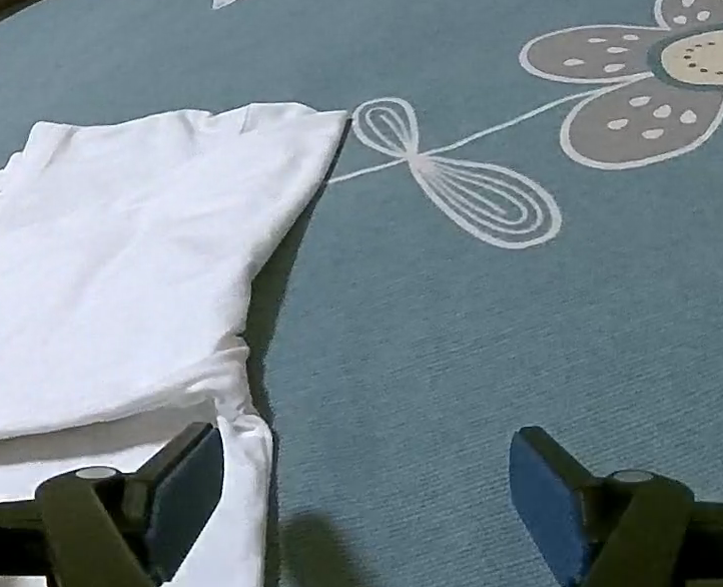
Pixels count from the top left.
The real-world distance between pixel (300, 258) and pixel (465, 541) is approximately 120mm.
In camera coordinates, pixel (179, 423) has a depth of 205mm.
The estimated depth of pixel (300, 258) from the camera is 249mm.
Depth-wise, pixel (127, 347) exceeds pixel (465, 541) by 65mm.
